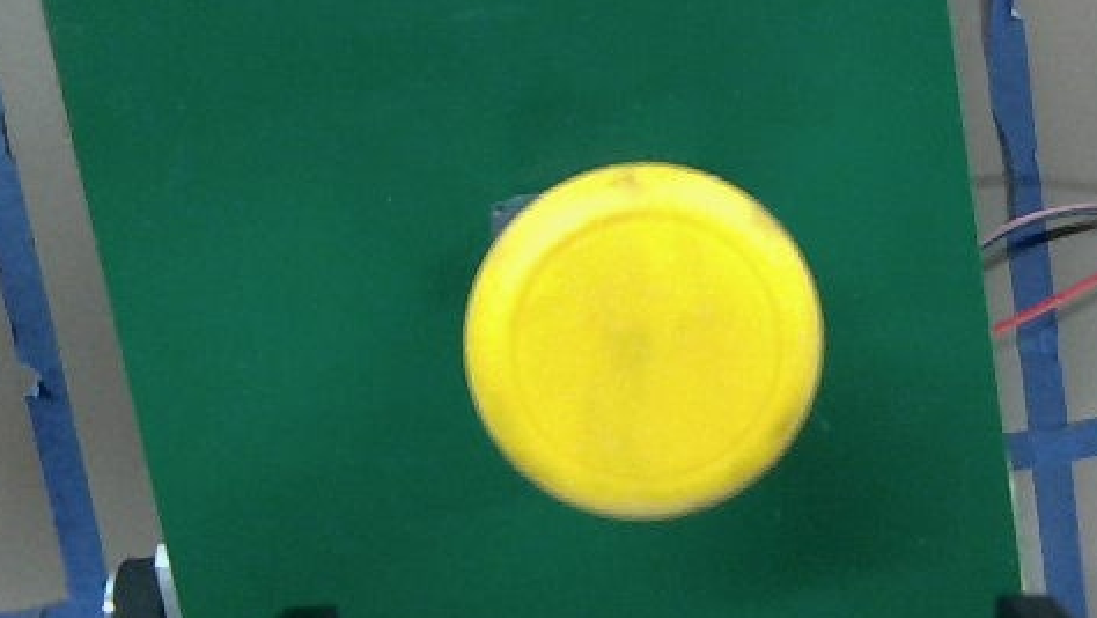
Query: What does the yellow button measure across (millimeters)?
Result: 50
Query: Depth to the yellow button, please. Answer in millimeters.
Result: 146
